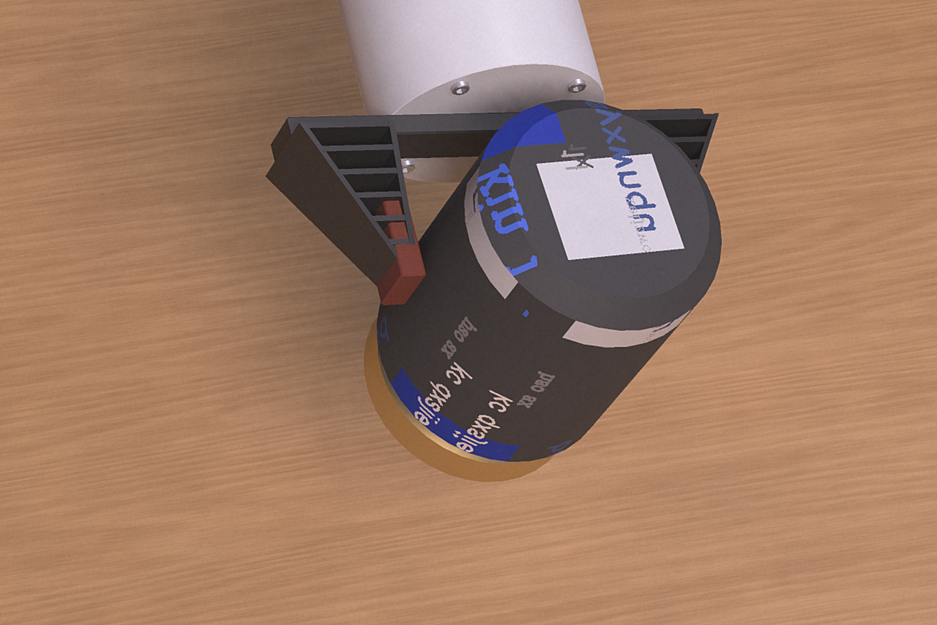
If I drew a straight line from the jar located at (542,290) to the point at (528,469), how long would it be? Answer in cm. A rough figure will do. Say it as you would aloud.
ten centimetres

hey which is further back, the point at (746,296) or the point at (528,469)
the point at (746,296)

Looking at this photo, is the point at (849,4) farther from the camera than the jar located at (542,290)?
yes

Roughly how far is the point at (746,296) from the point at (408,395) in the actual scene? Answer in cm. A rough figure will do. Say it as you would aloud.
twenty-four centimetres

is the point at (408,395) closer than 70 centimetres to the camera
no

